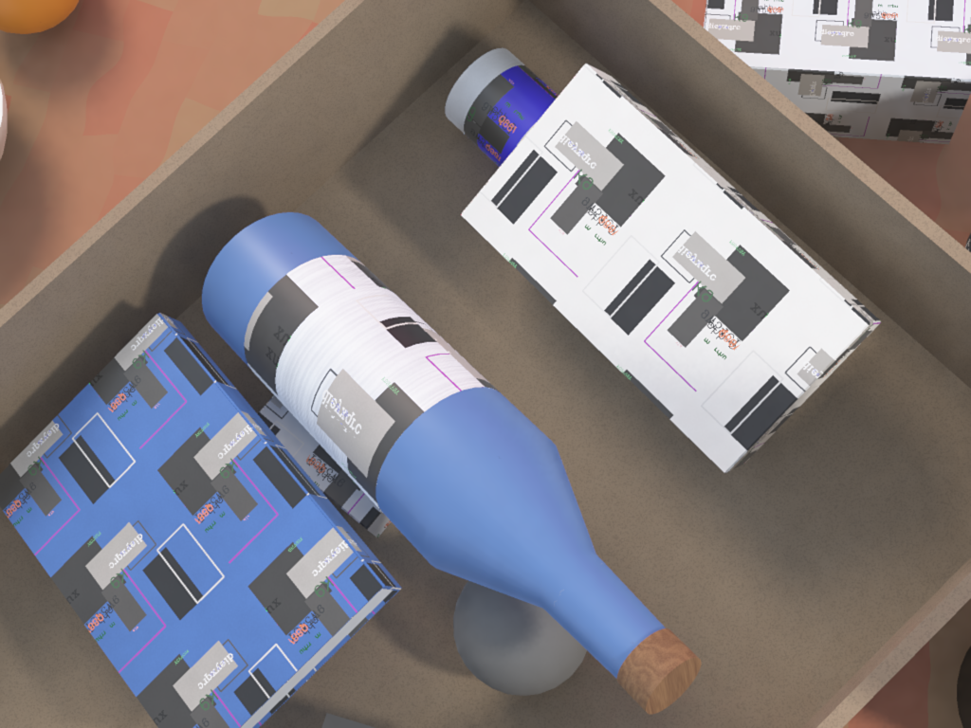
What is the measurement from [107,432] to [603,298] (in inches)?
9.96

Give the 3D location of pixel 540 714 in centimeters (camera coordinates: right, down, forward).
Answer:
(2.7, 17.4, 70.3)

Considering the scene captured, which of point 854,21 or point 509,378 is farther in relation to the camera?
point 509,378

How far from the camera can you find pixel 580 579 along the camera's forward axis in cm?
57.9

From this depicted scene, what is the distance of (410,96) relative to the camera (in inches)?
31.39

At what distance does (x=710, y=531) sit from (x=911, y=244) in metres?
0.176

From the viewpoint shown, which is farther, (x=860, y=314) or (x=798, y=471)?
(x=798, y=471)

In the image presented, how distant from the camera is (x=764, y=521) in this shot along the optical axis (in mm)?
715

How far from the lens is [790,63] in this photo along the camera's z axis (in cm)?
70.5

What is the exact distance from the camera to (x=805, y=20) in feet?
2.330

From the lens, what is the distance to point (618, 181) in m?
0.677

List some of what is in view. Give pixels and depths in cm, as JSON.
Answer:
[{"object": "ball", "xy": [512, 643], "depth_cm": 65.1}, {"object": "box", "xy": [668, 268], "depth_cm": 67.0}]

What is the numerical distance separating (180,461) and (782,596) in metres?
0.303

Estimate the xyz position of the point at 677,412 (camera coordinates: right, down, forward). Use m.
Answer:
(0.091, 0.023, 0.671)

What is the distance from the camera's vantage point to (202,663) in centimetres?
66.0

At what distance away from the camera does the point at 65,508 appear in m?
0.699

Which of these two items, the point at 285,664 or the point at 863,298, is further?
the point at 863,298

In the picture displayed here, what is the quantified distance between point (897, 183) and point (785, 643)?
252 millimetres
